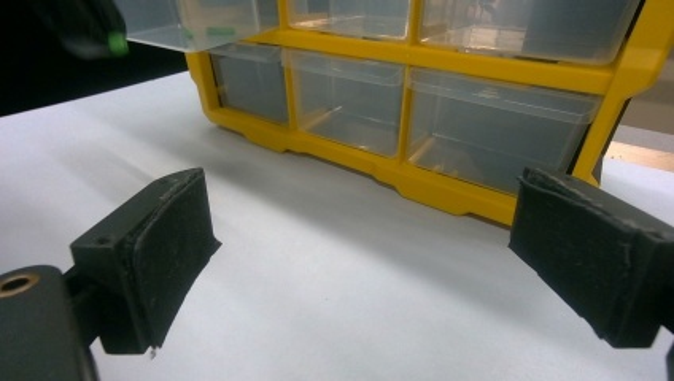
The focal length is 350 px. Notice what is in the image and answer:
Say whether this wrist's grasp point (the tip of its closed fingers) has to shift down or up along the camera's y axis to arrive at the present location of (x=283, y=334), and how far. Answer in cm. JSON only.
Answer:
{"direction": "down", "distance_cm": 7.4}

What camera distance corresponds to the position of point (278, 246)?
0.253 m

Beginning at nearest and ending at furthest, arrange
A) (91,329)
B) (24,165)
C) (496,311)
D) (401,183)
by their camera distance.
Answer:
(91,329) → (496,311) → (401,183) → (24,165)

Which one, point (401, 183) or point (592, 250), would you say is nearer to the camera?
point (592, 250)

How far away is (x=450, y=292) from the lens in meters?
0.213

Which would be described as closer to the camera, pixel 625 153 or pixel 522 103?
pixel 522 103

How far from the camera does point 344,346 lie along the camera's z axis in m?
0.186

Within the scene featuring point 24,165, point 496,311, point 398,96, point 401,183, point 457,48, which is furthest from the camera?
point 24,165

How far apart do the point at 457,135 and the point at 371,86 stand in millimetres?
80

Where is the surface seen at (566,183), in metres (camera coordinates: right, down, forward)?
(0.054, -0.002, 0.080)

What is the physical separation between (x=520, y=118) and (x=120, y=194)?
331 mm

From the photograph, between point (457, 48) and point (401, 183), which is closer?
point (457, 48)

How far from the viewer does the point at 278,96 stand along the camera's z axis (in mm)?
350

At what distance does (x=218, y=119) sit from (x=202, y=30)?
0.552 feet

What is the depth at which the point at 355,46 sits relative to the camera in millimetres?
261

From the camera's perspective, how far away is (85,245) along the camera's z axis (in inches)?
2.42

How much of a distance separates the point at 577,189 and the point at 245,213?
24.6 centimetres

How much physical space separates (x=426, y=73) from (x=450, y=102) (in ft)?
0.096

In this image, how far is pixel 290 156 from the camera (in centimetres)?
36.3

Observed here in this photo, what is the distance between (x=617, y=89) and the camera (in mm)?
178

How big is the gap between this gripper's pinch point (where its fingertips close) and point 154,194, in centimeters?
6.1

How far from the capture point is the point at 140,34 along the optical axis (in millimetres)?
266

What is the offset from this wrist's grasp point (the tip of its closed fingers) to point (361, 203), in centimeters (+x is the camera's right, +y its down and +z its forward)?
(1.2, 0.5, 18.0)

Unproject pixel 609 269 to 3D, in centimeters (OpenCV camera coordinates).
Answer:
(5.5, 1.6, 6.9)

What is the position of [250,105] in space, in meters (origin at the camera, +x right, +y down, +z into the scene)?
(-0.095, -0.094, 0.383)

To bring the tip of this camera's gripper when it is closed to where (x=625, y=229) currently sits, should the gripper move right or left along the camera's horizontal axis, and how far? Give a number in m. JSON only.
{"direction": "right", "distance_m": 0.046}
